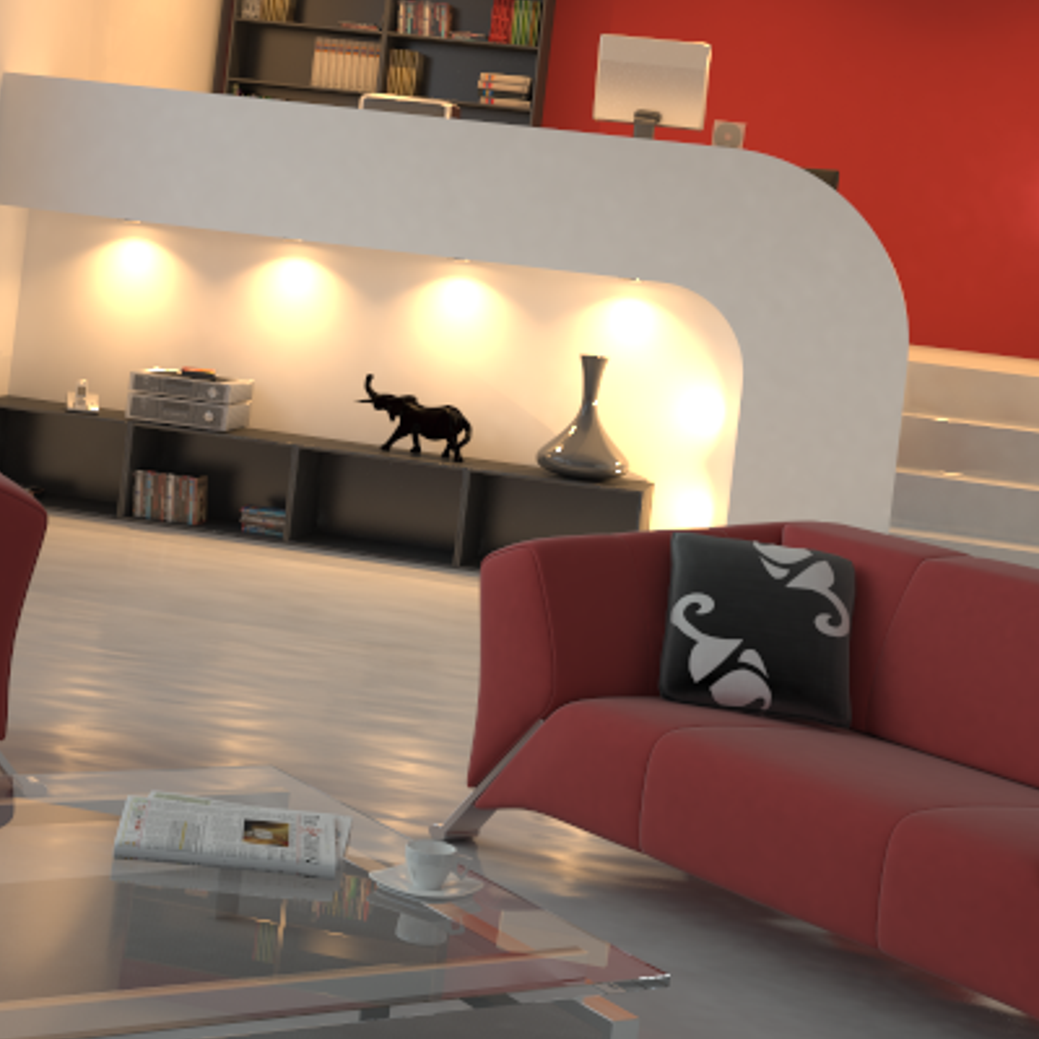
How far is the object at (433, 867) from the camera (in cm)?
353.2
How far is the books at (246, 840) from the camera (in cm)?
366.6
